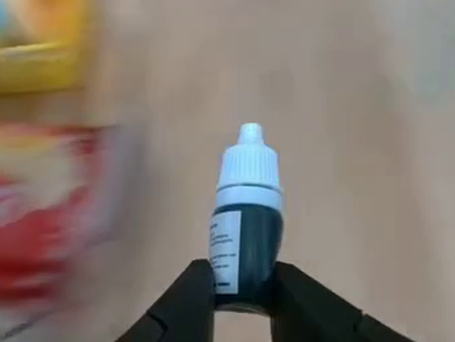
Input: Hey, how wide's the small dropper bottle? (Unit: centimetres)
Output: 1.7cm.
